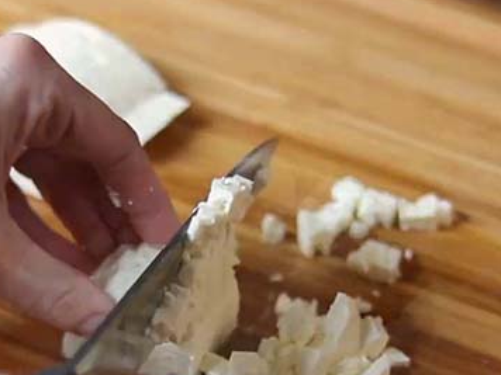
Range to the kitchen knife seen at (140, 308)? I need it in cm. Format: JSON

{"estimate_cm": 68}

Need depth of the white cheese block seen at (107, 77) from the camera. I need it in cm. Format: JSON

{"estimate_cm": 80}

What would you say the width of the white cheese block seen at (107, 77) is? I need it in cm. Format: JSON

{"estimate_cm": 7}

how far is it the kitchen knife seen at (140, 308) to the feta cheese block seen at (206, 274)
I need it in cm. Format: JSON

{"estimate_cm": 4}

